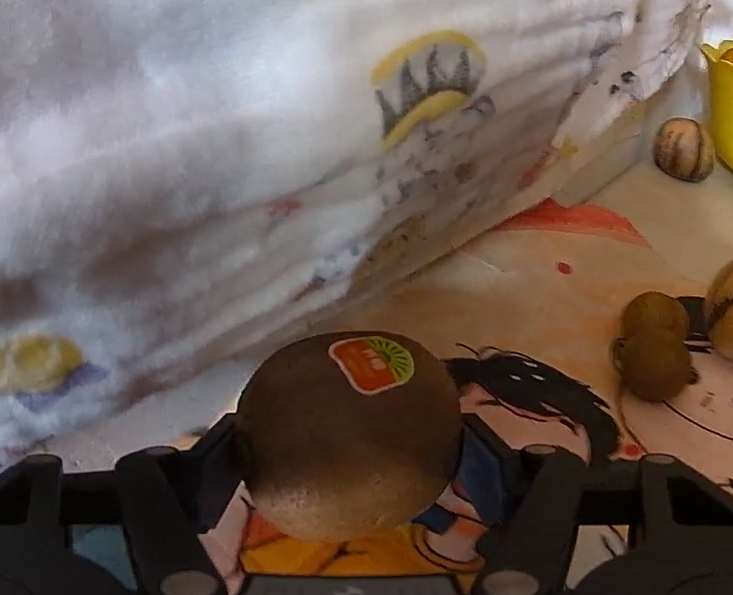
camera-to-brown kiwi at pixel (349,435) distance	120 mm
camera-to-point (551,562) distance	63 mm
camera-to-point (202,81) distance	62 mm
